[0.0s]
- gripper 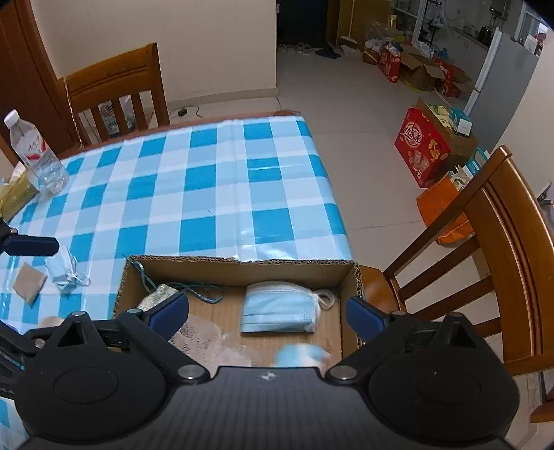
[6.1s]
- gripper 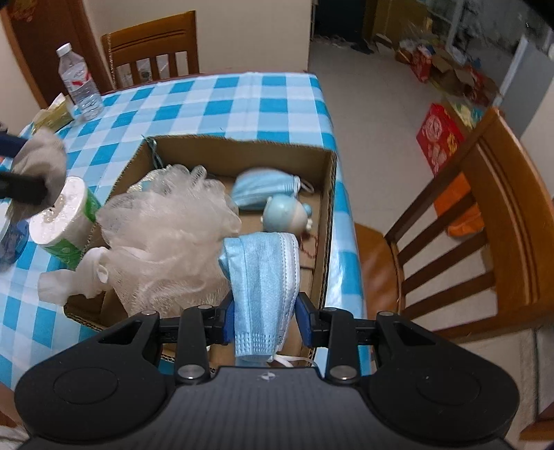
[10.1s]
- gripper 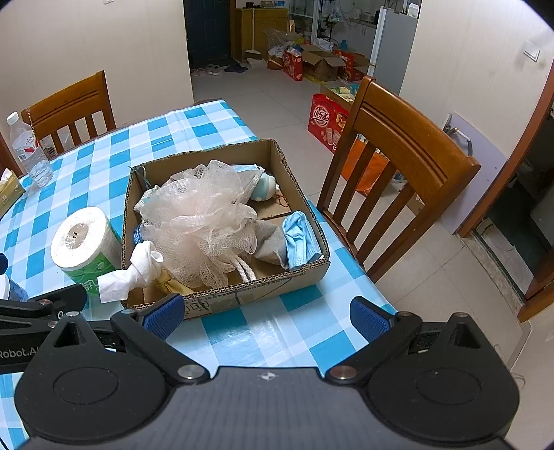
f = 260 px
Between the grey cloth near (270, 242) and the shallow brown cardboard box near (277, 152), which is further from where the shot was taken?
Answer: the shallow brown cardboard box
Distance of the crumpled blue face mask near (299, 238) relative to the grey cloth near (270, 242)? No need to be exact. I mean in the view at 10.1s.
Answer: 4 cm
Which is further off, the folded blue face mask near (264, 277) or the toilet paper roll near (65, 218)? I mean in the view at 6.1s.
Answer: the toilet paper roll
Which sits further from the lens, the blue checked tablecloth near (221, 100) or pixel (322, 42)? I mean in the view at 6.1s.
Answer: pixel (322, 42)
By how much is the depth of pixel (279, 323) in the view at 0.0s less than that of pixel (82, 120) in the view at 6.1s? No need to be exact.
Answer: 23 cm
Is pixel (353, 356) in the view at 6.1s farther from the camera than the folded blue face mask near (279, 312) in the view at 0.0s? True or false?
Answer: false
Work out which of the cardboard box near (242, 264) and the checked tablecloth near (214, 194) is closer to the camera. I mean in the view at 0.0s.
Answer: the cardboard box
